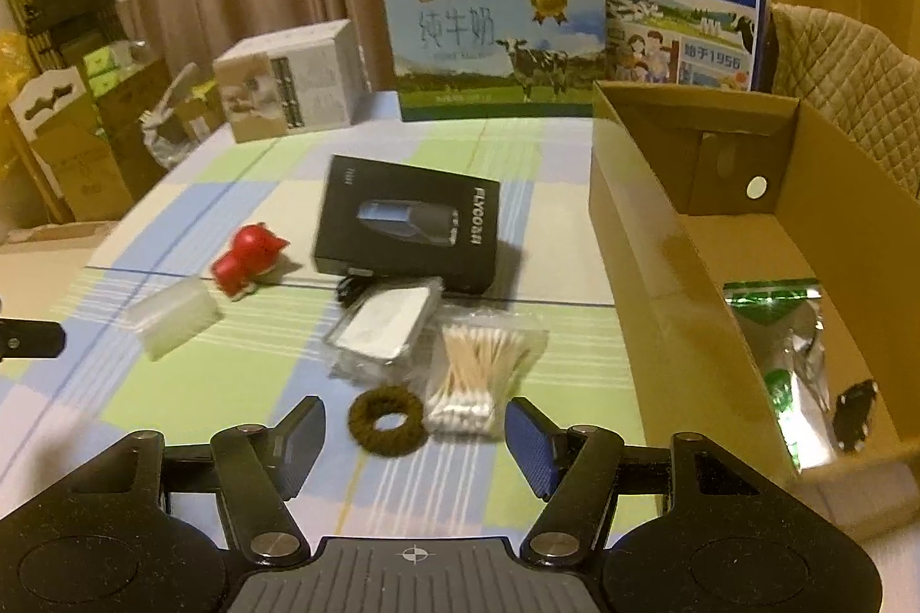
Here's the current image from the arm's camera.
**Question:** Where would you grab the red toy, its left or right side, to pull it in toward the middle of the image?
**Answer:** Right

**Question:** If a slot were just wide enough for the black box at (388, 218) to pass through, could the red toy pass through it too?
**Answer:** Yes

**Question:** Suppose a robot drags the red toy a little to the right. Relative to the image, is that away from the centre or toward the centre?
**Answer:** Toward the centre

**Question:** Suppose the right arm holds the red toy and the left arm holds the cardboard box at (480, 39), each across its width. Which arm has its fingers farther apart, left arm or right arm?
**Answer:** Left arm

